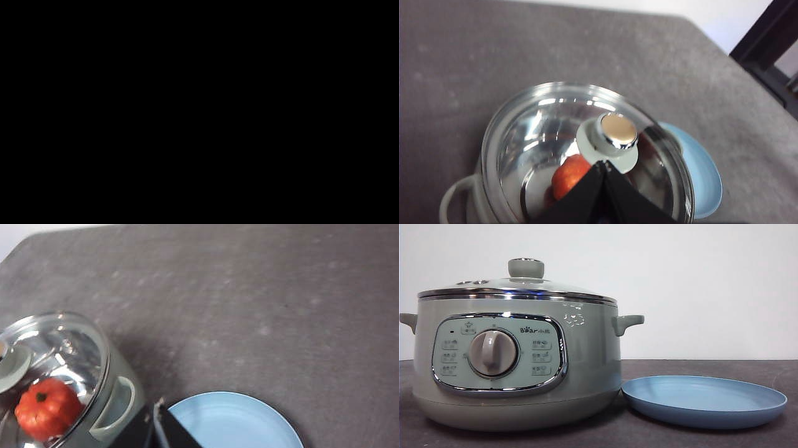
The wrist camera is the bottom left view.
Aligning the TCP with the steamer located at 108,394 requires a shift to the left.
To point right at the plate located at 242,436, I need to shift 4.3 in to the right and 7.4 in down.
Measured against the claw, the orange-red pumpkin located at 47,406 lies left.
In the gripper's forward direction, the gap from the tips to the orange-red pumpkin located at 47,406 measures 10.2 in.
